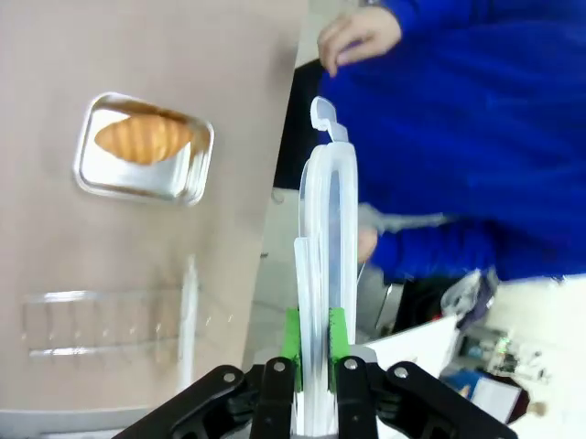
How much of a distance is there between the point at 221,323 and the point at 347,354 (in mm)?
509

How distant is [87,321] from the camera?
1.366ft

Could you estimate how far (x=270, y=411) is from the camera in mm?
80

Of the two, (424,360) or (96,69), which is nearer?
(96,69)

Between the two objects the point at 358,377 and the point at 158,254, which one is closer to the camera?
the point at 358,377

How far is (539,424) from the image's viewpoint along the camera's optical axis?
2.911 meters

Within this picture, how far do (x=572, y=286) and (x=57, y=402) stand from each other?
5.397m

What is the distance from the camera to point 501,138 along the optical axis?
360mm

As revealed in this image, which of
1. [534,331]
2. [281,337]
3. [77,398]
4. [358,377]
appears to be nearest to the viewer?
[358,377]

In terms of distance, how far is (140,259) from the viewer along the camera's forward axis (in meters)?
0.466

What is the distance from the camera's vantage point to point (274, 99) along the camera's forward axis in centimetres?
58.0

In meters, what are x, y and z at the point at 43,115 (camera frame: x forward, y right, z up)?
(0.337, -0.334, 0.150)

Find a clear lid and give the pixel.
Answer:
(327,211)

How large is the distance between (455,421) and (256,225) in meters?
0.544

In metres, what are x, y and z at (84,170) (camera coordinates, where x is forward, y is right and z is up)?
(0.391, -0.287, 0.079)

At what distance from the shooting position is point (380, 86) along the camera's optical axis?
1.537 feet

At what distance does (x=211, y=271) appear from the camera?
55.4cm

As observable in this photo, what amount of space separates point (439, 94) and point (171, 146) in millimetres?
380
